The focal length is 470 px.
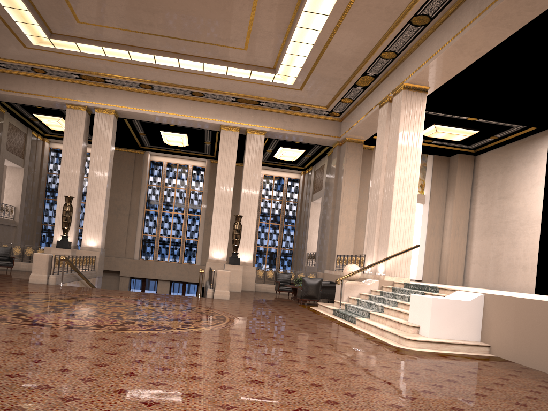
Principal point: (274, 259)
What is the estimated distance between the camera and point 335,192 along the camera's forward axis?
19193 millimetres

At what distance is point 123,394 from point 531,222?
51.4 feet

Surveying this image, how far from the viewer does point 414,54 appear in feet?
40.9

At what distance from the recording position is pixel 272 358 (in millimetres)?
5570

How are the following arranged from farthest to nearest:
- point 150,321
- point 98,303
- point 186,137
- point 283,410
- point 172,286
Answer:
point 172,286, point 186,137, point 98,303, point 150,321, point 283,410

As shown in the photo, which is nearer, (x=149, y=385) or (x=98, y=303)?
(x=149, y=385)

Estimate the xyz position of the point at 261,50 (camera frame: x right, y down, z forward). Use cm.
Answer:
(-38, -624, 1408)

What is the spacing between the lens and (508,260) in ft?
54.7

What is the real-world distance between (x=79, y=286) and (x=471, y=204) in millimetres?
15293

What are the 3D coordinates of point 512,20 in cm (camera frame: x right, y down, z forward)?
(469, -471, 928)

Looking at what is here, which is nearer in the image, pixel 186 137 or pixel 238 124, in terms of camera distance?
pixel 238 124

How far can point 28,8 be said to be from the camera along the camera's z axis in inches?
498

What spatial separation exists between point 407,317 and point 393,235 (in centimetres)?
426

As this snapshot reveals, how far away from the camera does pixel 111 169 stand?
18.3 meters

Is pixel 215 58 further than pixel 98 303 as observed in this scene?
Yes

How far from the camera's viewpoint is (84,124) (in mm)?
17755

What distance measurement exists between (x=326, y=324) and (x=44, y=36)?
40.3 ft

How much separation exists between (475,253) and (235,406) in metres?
17.3

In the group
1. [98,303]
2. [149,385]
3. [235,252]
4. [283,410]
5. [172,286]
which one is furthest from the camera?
[172,286]

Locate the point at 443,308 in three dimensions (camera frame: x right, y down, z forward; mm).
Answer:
(2810, 811, 7823)

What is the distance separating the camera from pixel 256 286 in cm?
1860

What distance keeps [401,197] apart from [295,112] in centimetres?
766

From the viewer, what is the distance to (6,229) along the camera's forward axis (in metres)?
20.8
